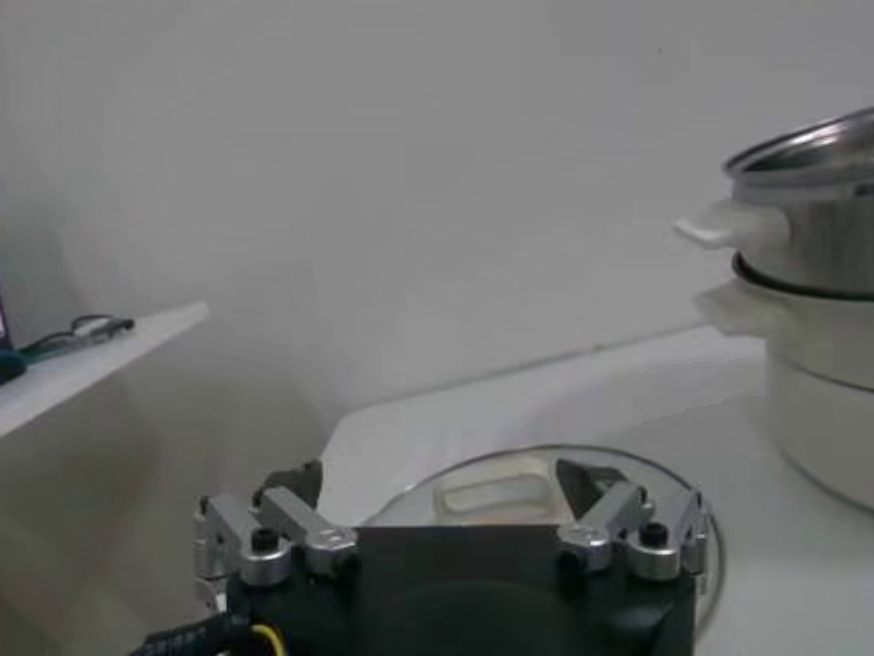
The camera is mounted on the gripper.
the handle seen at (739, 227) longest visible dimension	7.4 cm
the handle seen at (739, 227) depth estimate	35.1 cm
